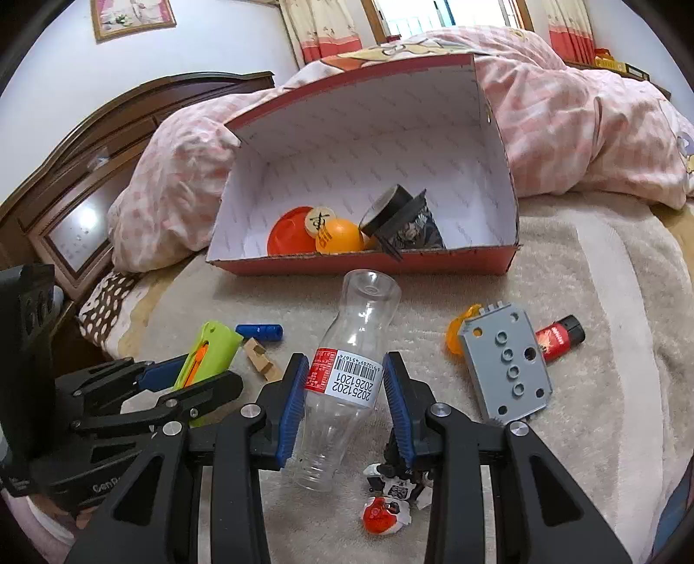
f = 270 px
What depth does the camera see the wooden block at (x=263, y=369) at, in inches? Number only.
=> 6.9
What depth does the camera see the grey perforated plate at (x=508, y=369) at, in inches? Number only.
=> 4.6
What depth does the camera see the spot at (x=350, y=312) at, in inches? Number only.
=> 4.6
